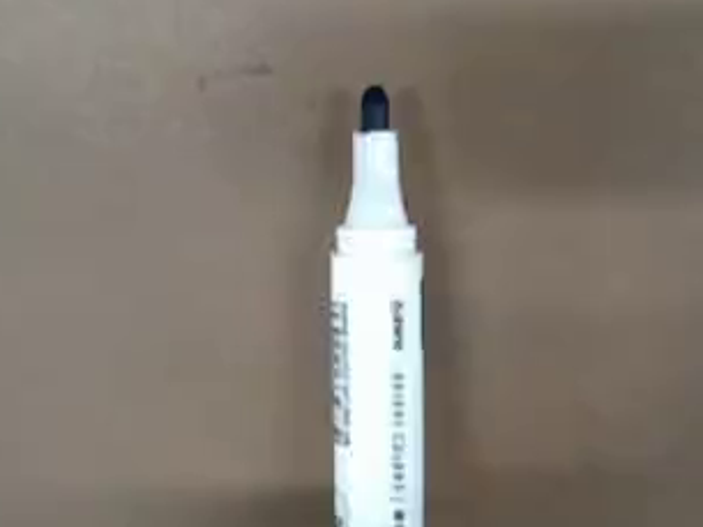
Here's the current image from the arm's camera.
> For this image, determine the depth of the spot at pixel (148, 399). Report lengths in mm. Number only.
162
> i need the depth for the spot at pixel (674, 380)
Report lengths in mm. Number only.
152
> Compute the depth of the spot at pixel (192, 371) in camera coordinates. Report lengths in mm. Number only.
160
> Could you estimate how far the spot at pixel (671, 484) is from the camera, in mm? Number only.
157
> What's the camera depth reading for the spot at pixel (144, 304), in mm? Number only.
159
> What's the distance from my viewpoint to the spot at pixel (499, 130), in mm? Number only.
147
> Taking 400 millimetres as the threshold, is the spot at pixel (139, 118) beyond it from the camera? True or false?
False
